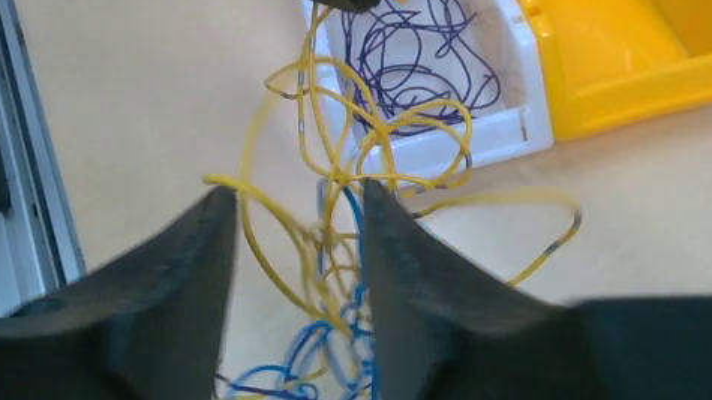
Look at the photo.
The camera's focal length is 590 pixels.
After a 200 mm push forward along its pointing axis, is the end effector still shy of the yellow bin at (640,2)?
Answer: Yes.
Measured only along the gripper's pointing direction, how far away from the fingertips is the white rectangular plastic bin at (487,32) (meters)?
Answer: Approx. 0.197 m.
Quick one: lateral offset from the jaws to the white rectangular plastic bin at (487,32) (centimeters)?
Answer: 11.2 cm to the right.
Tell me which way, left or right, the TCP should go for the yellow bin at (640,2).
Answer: Right.
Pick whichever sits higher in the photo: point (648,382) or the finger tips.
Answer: The finger tips.
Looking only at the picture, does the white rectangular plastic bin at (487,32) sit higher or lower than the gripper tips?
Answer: Higher.
